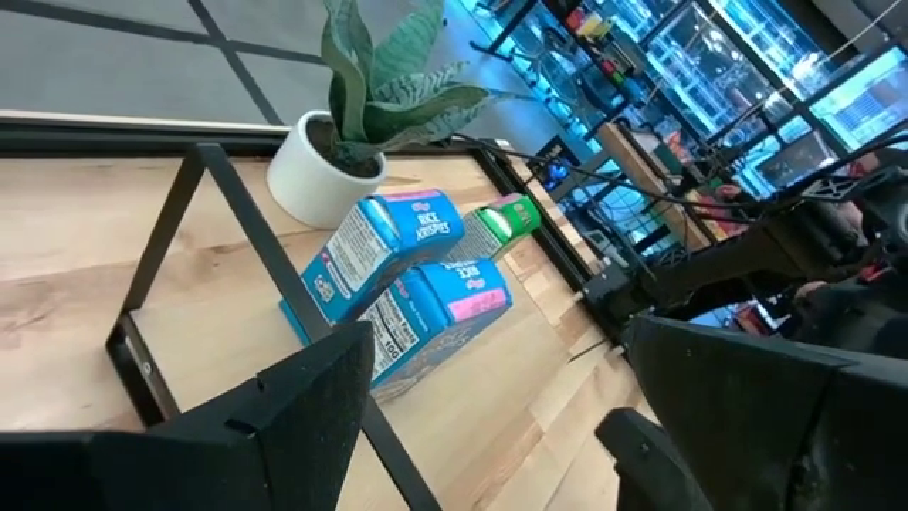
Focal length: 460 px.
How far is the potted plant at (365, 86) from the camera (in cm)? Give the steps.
True span ≈ 20.2 cm
Endpoints: (274, 157), (440, 29)
Apparent span = √((440 − 274)² + (157 − 29)²) = 210 px
Depth = focal length × true span / apparent span = 460 × 20.2 / 210 = 44.2 cm
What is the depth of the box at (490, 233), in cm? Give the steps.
True span ≈ 4.1 cm
Endpoints: (478, 208), (502, 255)
Apparent span = √((502 − 478)² + (255 − 208)²) = 53 px
Depth = focal length × true span / apparent span = 460 × 4.1 / 53 = 35.6 cm
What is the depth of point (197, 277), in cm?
35.1
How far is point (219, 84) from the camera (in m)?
1.855
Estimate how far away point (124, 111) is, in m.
1.480
